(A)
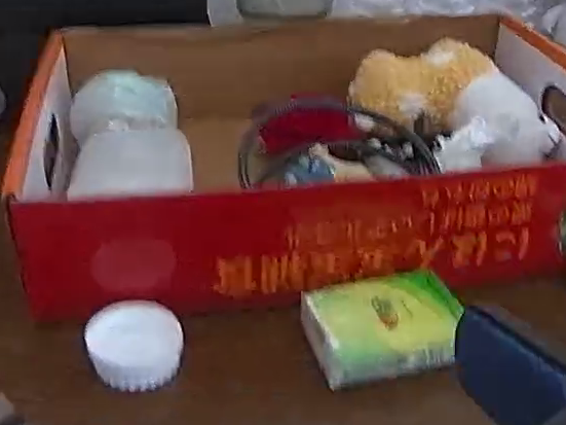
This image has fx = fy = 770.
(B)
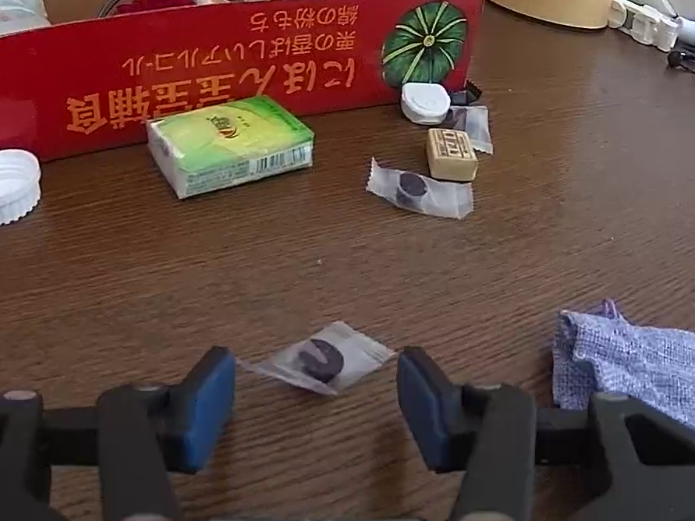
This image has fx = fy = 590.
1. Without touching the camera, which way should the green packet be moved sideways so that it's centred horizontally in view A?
left
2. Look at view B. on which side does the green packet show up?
left
